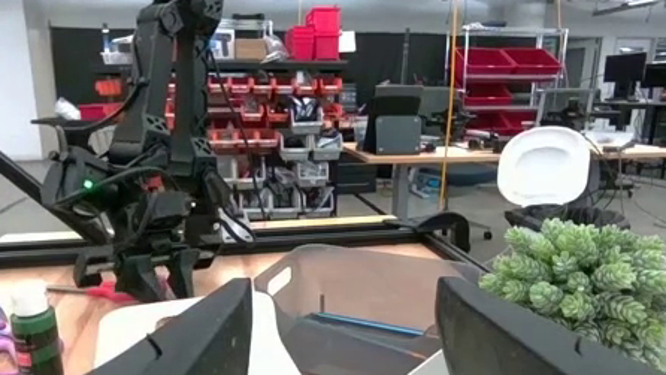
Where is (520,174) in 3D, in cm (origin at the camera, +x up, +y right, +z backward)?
(5.5, 80.5, -215.3)

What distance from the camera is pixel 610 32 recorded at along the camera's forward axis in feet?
17.879

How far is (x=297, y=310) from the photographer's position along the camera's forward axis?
1.759 feet

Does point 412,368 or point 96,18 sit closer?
point 412,368

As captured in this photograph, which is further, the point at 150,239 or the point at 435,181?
the point at 435,181

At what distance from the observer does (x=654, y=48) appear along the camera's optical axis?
5574mm

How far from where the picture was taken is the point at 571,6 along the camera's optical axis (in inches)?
210.16

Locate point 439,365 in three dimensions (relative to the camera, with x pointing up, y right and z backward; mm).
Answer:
(-121, 72, -327)

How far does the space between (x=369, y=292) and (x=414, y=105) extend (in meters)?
1.935

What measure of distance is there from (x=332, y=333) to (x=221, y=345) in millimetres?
413

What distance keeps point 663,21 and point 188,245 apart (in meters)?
6.498

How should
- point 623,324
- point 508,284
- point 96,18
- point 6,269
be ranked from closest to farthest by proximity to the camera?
1. point 623,324
2. point 508,284
3. point 6,269
4. point 96,18

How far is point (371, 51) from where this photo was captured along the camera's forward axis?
490.1cm

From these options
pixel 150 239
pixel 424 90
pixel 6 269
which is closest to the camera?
pixel 150 239

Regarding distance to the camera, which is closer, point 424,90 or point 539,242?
point 539,242

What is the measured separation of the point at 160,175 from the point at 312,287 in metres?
0.250

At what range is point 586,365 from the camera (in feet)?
0.217

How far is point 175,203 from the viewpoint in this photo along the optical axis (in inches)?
21.52

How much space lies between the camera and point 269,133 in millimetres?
2271

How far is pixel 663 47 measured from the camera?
5595mm

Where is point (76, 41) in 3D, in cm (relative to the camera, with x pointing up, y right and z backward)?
(108.6, -190.3, -346.7)

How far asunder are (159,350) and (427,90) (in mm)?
2574

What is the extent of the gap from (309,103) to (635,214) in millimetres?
3243
